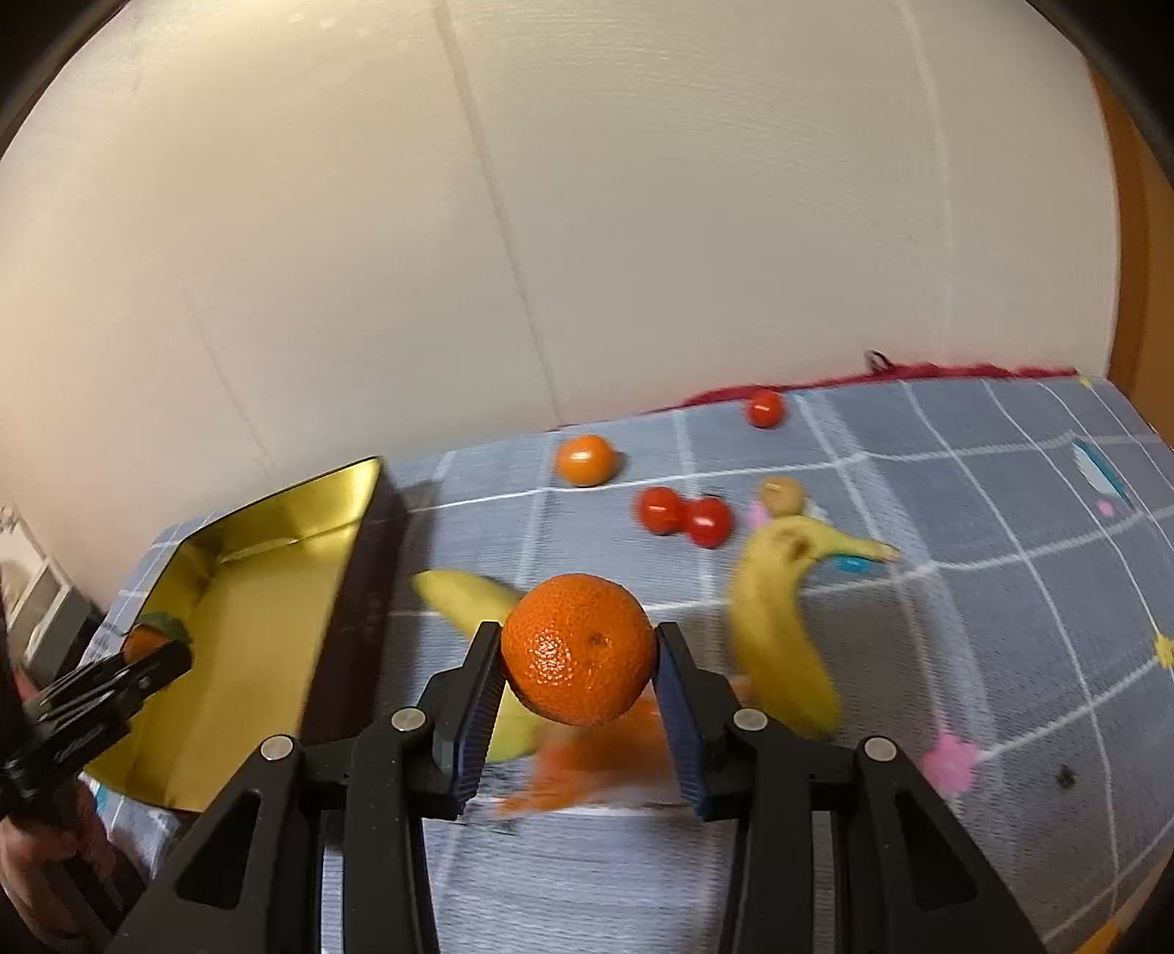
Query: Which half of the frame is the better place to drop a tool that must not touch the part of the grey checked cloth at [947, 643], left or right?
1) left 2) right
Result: 1
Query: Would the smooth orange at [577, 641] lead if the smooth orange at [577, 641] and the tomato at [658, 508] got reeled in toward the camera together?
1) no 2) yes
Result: 2
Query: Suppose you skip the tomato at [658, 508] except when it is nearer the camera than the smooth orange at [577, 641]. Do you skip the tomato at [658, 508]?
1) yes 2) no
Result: 1
